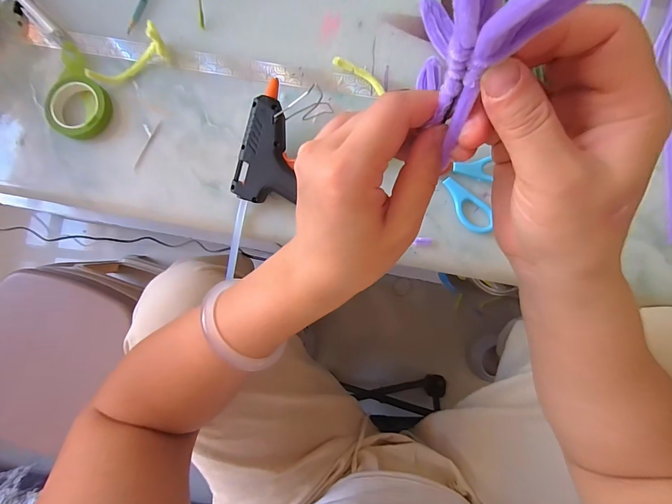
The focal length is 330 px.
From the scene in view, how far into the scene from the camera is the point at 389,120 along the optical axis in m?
0.144

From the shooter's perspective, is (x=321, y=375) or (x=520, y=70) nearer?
(x=520, y=70)

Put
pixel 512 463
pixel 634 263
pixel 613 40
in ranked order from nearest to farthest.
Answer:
pixel 613 40 → pixel 634 263 → pixel 512 463

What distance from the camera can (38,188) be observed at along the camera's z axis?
359 mm

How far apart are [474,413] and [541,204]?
38.9cm

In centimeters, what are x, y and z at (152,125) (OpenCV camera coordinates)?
(-19.4, -13.4, 35.2)

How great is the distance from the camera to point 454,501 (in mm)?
383

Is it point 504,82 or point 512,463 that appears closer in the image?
point 504,82

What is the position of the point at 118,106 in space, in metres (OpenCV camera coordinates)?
(-0.230, -0.154, 0.352)

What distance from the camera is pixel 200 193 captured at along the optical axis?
348 millimetres

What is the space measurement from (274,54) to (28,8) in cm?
27.0

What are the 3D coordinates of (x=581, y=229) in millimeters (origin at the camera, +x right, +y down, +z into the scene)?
(103, -9, 140)

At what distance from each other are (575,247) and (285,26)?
14.42 inches

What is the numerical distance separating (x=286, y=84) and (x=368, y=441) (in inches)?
17.51

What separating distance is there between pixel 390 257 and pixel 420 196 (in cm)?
3.6

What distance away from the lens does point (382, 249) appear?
0.571 ft

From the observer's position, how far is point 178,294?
0.330 m

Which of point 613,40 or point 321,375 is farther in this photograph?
point 321,375

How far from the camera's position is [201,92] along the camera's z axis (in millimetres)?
352

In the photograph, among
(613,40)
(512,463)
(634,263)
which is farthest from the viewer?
(512,463)

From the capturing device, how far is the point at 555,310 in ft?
0.603

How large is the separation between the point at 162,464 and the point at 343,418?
0.258 metres

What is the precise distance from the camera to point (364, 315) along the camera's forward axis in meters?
0.779
